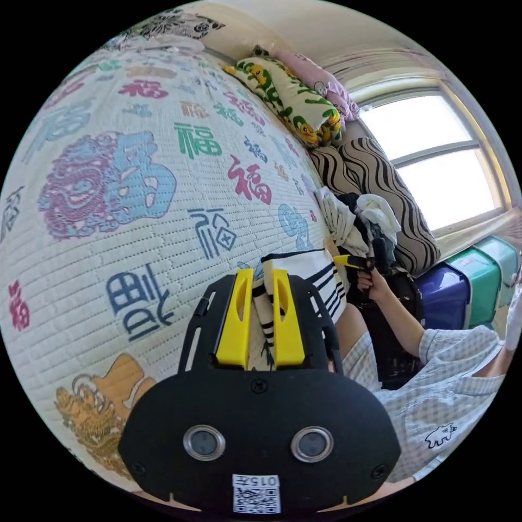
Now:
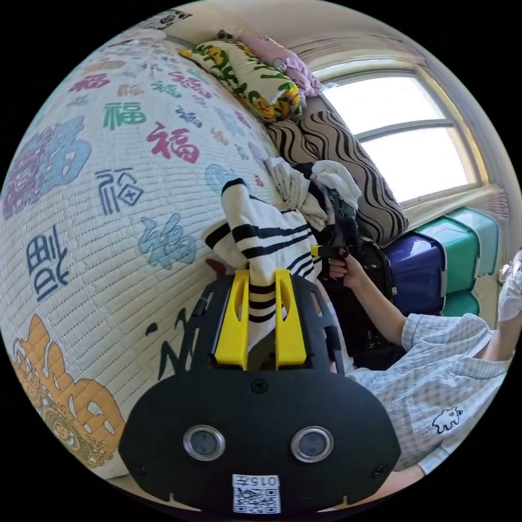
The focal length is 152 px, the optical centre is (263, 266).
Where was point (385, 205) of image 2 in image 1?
[420, 236]
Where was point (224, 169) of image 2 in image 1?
[289, 209]
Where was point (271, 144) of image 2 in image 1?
[315, 172]
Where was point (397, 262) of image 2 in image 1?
[427, 295]
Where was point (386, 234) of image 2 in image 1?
[420, 264]
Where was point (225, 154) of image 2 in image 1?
[288, 191]
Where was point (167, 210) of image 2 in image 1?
[256, 254]
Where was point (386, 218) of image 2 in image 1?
[420, 249]
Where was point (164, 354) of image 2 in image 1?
hidden
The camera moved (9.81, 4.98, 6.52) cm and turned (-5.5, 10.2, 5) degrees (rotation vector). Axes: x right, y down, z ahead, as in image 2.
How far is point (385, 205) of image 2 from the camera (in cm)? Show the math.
Match in image 1: (420, 236)
Lens distortion: too large to triangulate
Depth ~ 85.3 cm
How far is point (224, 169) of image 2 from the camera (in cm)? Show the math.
Match in image 1: (289, 209)
Lens distortion: too large to triangulate
Depth ~ 37.5 cm
